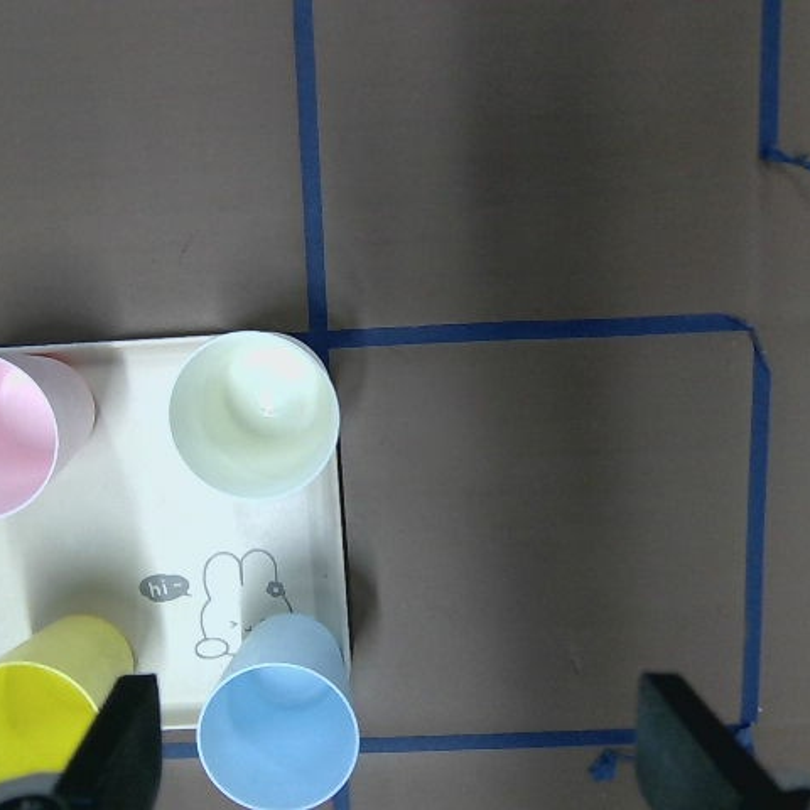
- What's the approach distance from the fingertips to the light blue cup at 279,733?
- The along-axis distance from the fingertips to the light blue cup at 279,733 works out to 25 centimetres.
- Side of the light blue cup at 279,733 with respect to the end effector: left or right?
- To grasp the light blue cup at 279,733, the jaws have to slide left.
